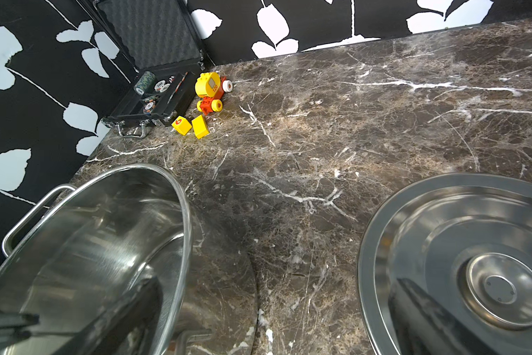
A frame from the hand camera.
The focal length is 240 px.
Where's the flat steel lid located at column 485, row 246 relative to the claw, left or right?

right

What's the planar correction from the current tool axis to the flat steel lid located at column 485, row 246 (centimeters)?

right 22.5; down 10.6

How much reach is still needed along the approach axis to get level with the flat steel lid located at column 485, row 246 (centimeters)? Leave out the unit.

12.2

